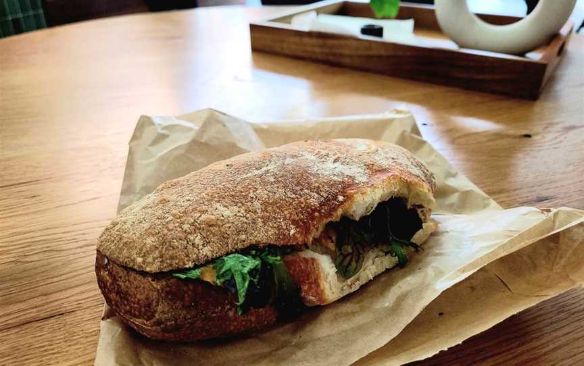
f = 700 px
1. Do you know how wide the crusty bread roll @ [255, 220] is in metres?
around 0.086 m
